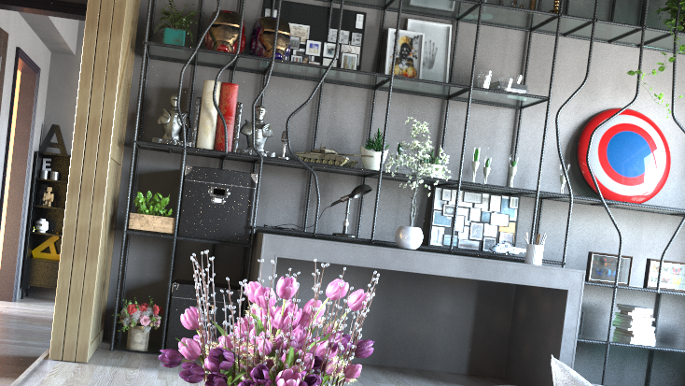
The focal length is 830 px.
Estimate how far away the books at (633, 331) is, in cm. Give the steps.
Edge pixels: (613, 328), (655, 331)
Real size ≈ 29.9 cm
Size in the image = sqrt((655 - 613)^2 + (331 - 328)^2) = 42 px
Distance from the camera = focal length * real size / size in the image = 830 * 29.9 / 42 = 590.9 cm
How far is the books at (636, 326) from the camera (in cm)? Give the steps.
Edge pixels: (612, 323), (654, 326)
Real size ≈ 30.8 cm
Size in the image = sqrt((654 - 612)^2 + (326 - 323)^2) = 42 px
Distance from the camera = focal length * real size / size in the image = 830 * 30.8 / 42 = 608.7 cm
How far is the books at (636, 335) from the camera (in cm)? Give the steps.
Edge pixels: (612, 334), (655, 339)
Real size ≈ 31.3 cm
Size in the image = sqrt((655 - 612)^2 + (339 - 334)^2) = 43 px
Distance from the camera = focal length * real size / size in the image = 830 * 31.3 / 43 = 604.2 cm
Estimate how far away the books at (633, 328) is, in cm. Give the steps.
Edge pixels: (612, 325), (654, 328)
Real size ≈ 30.9 cm
Size in the image = sqrt((654 - 612)^2 + (328 - 325)^2) = 42 px
Distance from the camera = focal length * real size / size in the image = 830 * 30.9 / 42 = 610.6 cm
